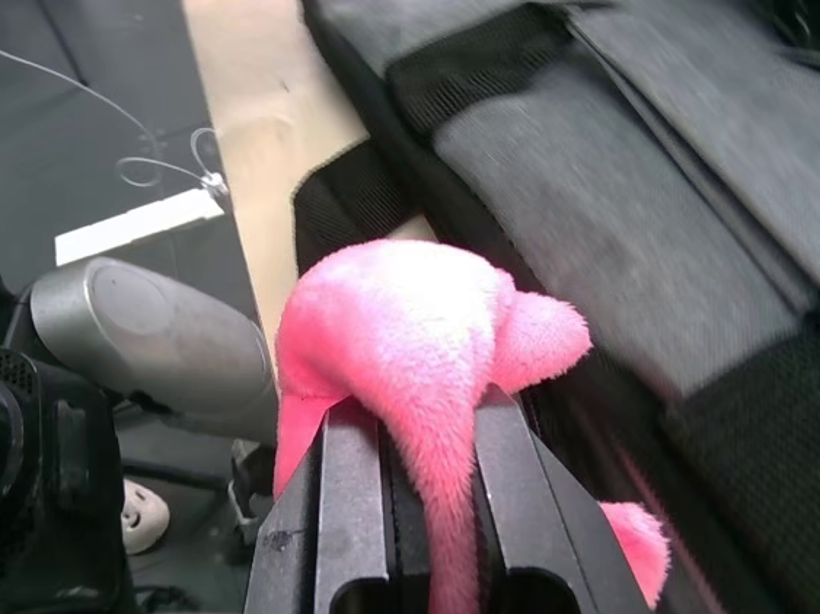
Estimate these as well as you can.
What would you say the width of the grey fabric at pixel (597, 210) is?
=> 4.3 cm
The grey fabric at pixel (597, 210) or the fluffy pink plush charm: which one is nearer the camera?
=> the fluffy pink plush charm
